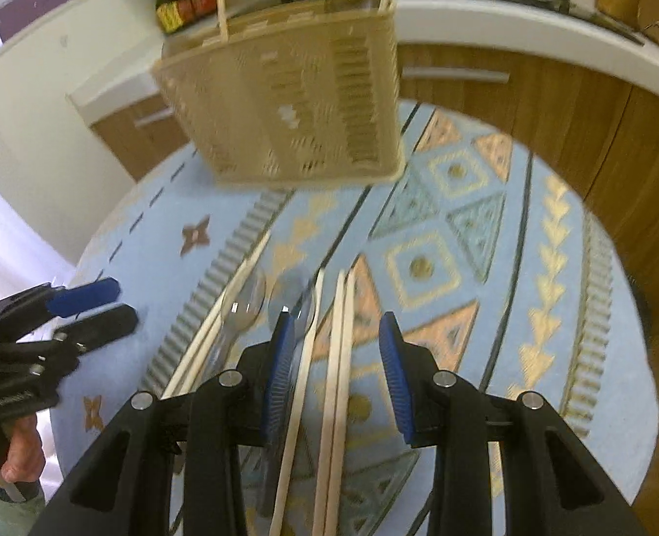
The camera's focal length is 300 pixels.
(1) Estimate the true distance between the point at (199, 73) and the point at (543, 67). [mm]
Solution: 396 mm.
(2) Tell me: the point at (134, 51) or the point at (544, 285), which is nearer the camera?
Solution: The point at (544, 285).
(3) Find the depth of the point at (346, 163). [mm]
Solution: 232 mm.
